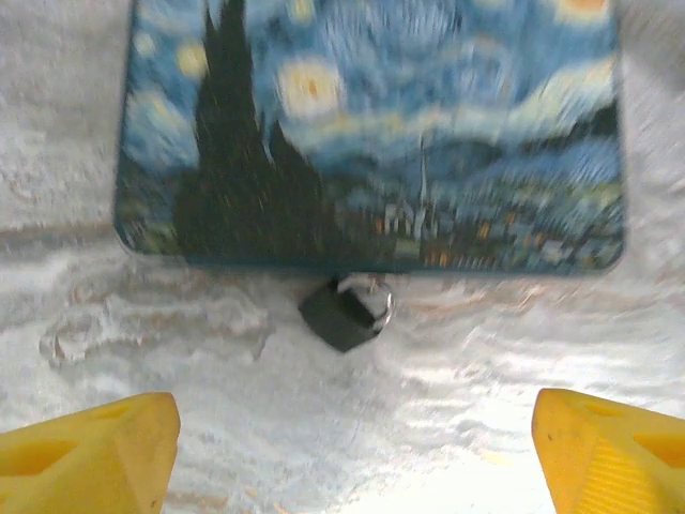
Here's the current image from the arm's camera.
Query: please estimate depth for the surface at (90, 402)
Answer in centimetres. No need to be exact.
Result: roughly 19 cm
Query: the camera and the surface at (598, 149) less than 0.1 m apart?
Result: no
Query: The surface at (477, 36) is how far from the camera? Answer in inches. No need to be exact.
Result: roughly 6 in
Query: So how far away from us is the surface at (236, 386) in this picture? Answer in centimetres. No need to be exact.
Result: roughly 20 cm
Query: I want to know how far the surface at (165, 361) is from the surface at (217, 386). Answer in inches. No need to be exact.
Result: roughly 1 in
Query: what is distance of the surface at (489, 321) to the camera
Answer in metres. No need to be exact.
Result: roughly 0.21 m
